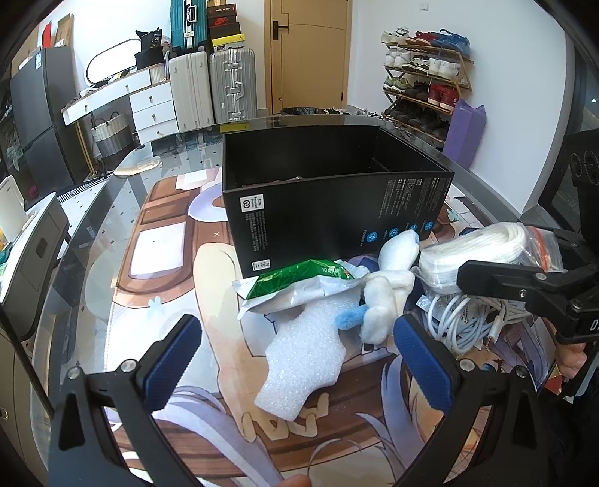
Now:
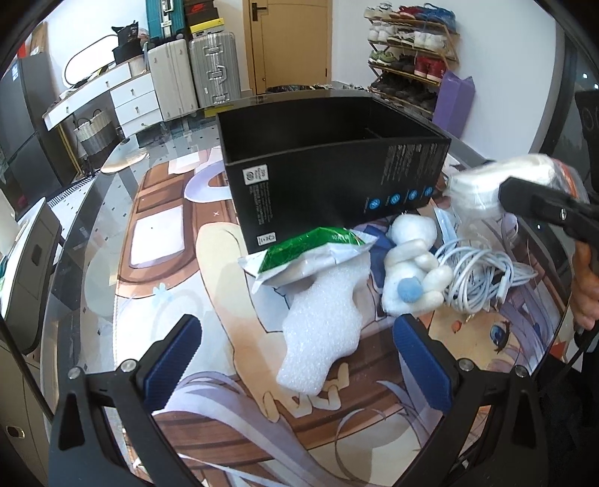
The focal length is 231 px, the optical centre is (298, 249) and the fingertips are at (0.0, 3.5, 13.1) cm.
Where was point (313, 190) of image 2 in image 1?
[309, 221]
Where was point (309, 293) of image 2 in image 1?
[295, 323]
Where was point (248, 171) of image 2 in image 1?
[245, 199]
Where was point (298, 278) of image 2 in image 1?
[286, 307]
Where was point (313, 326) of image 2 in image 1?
[295, 355]
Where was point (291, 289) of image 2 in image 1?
[280, 316]
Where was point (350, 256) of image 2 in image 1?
[338, 290]
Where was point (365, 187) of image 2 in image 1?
[363, 220]
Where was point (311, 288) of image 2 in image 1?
[298, 318]
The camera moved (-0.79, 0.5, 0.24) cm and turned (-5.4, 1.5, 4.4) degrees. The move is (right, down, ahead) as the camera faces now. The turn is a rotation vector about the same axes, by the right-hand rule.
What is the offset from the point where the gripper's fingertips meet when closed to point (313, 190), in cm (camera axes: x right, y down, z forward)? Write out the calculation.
Match in image 1: (309, 221)
Lens distortion: small
With the camera's turn undone = (309, 221) rotated by (5.4, -1.5, -4.4) degrees = (300, 198)
Shift in x = 300 − 313 = -13 px
Pixels from centre = 300 − 298 = 2 px
Depth = (focal length × move right − pixels from centre × move ahead) / shift = (231 × (-0.79) − 2 × 0.24) / (-13) = (-182.49 − 0.48) / (-13) = -182.97 / (-13) = 14.1 cm
Right of the camera = (x − centre x) × depth / focal length = (313 − 298) × 14.1 / 231 = 0.9 cm
Down from the camera = (y − centre y) × depth / focal length = (190 − 249) × 14.1 / 231 = -3.6 cm
Offset = (right, down, depth) − fingertips = (0.9, -3.6, 14.1) − (0.0, 3.5, 13.1) = (0.9, -7.1, 1.0) cm
Between the fingers? no
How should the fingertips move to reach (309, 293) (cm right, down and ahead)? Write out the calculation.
Match in image 1: (295, 323)
Lens distortion: small
With the camera's turn undone = (295, 323) rotated by (5.4, -1.5, -4.4) degrees = (294, 300)
Shift in x = 294 − 309 = -15 px
Pixels from centre = 294 − 298 = -4 px
Depth = (focal length × move right − pixels from centre × move ahead) / shift = (231 × (-0.79) − (-4) × 0.24) / (-15) = (-182.49 − (-0.96)) / (-15) = -181.53 / (-15) = 12.1 cm
Right of the camera = (x − centre x) × depth / focal length = (309 − 298) × 12.1 / 231 = 0.6 cm
Down from the camera = (y − centre y) × depth / focal length = (293 − 249) × 12.1 / 231 = 2.3 cm
Offset = (right, down, depth) − fingertips = (0.6, 2.3, 12.1) − (0.0, 3.5, 13.1) = (0.6, -1.2, -1.0) cm
Between the fingers? maybe
